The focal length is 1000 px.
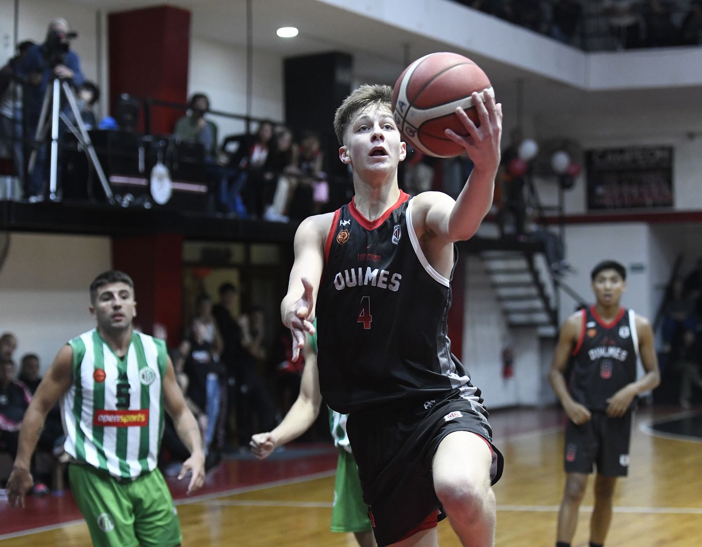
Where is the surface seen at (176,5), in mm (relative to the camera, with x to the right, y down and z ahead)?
(-1985, -3050, 11398)

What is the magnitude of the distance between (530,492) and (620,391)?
3.17 m

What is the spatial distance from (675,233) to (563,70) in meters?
5.27

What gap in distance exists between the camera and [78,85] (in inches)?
369

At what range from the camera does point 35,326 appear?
1064cm

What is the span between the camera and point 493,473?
334 cm

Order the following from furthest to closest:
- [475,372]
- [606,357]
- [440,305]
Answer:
1. [475,372]
2. [606,357]
3. [440,305]

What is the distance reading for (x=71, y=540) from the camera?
724 cm

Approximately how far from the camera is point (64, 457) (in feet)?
27.7

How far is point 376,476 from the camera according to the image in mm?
3404

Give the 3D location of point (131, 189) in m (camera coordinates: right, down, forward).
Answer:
(-2.10, -0.80, 9.57)

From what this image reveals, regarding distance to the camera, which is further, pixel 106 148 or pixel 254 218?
pixel 254 218

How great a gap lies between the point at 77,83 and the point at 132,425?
544 centimetres

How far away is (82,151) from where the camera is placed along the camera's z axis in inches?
363

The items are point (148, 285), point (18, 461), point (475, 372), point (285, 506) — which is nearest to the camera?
point (18, 461)

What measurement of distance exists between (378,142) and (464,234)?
505 mm

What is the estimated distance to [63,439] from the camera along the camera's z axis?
918cm

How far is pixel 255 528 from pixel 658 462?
520 cm

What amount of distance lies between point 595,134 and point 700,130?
1865 mm

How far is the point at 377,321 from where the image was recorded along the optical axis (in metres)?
3.26

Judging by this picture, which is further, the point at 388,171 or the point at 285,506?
the point at 285,506

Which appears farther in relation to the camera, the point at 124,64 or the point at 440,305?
the point at 124,64

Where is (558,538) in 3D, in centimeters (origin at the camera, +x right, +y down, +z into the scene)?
(124, 158, 597)
